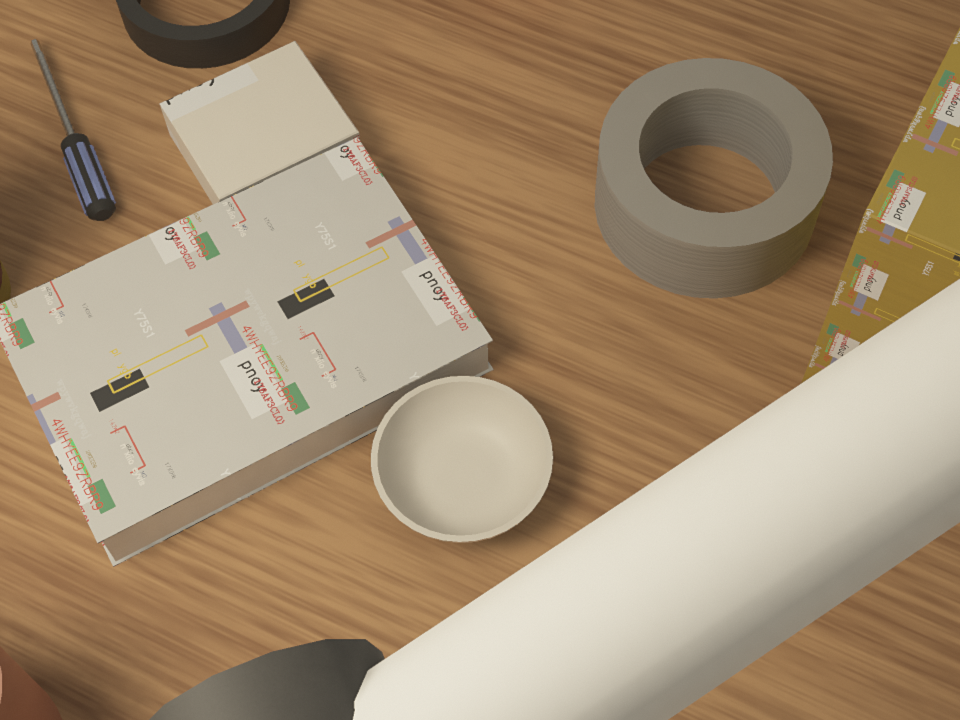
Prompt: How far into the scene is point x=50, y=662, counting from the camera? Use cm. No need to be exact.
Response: I'd estimate 67 cm.

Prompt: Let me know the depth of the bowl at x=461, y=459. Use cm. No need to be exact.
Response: It's about 71 cm away.

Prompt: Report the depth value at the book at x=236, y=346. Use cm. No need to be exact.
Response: I'd say 71 cm.

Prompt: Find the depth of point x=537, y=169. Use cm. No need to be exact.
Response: The camera is 79 cm from point x=537, y=169.

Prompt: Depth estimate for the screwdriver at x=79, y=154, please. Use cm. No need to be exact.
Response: Close to 78 cm.

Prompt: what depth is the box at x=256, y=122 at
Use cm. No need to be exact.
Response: Roughly 78 cm from the viewpoint.

